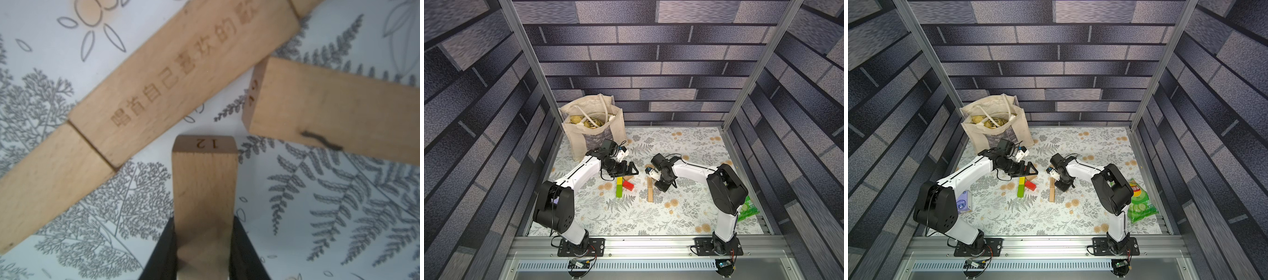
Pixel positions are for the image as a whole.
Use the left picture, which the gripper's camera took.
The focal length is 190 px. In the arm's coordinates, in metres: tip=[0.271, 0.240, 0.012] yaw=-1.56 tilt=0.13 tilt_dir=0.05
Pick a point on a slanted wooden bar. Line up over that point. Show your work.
Slanted wooden bar: at (350, 117)
Spot straight below the gripper: (201, 227)
Gap right in the image ≈ 0.050 m
Gap up in the image ≈ 0.059 m
Image right, in the arm's axes = (cos(yaw), sin(yaw)) = (cos(-1.56), sin(-1.56)) = (0.011, -1.000)
Image up, in the arm's axes = (-sin(yaw), cos(yaw)) = (1.000, 0.011)
Move = gap right × image right + gap up × image up = 0.050 × (0.011, -1.000) + 0.059 × (1.000, 0.011) = (0.060, -0.049) m
New position = tip + move = (0.271, 0.240) + (0.060, -0.049) = (0.331, 0.191) m
Length of the move = √(0.060² + (-0.049)²) = 0.077 m
Lined up before moving (within 0.02 m)? 0.077 ≥ 0.02, so no
